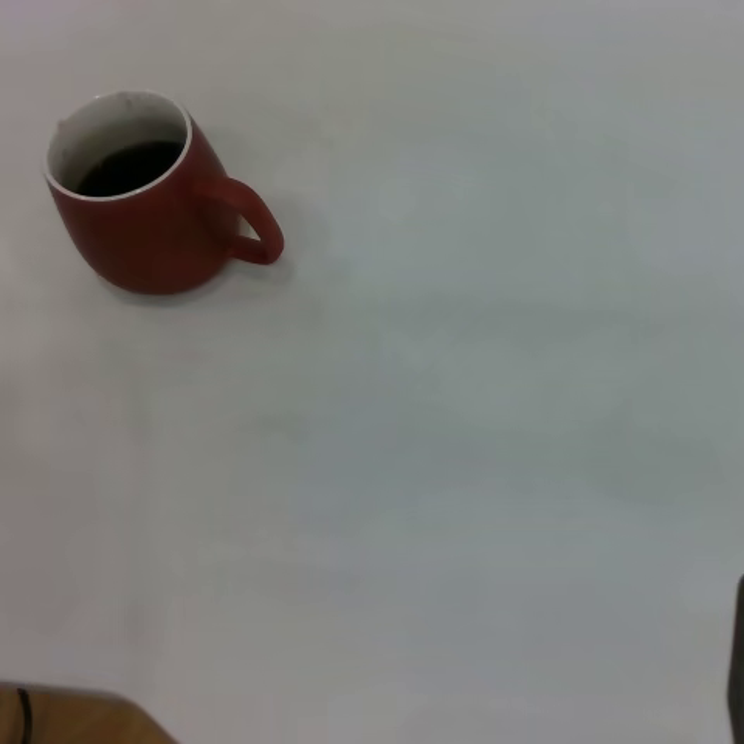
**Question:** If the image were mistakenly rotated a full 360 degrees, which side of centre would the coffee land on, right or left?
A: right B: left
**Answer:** B: left

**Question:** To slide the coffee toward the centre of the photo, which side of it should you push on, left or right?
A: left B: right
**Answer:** A: left

